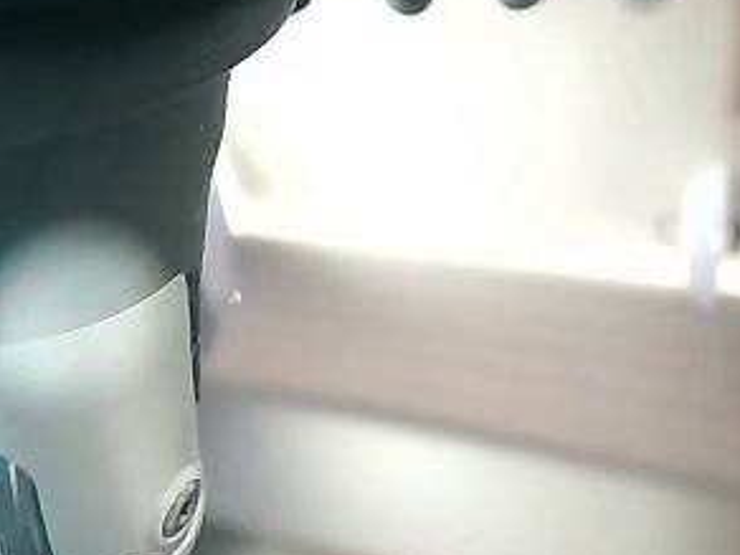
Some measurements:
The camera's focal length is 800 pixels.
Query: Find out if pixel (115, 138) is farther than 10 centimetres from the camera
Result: No
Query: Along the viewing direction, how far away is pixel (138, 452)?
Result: I'd say 9.4 centimetres.
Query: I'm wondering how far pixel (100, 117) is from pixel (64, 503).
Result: Estimated: 5.2 centimetres.
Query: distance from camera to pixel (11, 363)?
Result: I'd estimate 8.2 centimetres.
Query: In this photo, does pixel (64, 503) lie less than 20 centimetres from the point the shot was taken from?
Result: Yes
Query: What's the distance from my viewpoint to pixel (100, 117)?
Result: Pixel (100, 117) sits about 6.2 centimetres away.
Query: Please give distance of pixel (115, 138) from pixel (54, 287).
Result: I get 1.7 centimetres.
